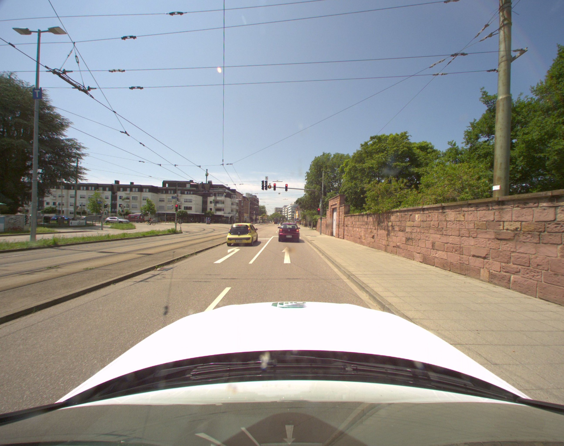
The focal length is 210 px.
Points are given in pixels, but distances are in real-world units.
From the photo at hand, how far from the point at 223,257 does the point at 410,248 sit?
24.5ft

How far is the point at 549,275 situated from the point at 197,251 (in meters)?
11.3

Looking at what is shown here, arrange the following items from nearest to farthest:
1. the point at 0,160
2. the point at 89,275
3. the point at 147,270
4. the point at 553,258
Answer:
1. the point at 553,258
2. the point at 89,275
3. the point at 147,270
4. the point at 0,160

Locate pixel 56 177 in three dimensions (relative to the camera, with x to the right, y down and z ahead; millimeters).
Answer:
(-31944, -6059, 29340)

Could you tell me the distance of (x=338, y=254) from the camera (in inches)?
362

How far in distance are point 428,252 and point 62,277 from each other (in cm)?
1048

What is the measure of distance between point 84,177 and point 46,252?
101 ft

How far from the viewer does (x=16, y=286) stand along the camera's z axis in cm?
462

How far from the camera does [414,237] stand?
7.72m

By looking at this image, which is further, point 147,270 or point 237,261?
point 237,261

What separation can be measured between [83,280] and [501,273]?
9.65 meters

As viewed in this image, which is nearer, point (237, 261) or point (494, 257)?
point (494, 257)

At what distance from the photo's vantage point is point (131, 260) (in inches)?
303

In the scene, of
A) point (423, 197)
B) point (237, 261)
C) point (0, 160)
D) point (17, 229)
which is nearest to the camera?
point (237, 261)

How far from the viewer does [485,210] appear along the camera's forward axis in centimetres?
498

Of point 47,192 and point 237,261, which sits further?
point 47,192

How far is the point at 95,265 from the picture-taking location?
685 centimetres

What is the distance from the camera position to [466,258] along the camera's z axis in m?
5.47

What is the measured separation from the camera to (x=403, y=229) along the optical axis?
27.7 feet

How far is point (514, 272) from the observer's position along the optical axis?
14.2 feet

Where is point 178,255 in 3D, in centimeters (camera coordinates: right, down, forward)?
(-459, 142, 902)

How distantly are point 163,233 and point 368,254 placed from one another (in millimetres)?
18229

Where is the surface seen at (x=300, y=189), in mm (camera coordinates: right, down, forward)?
(1746, -3823, 25378)
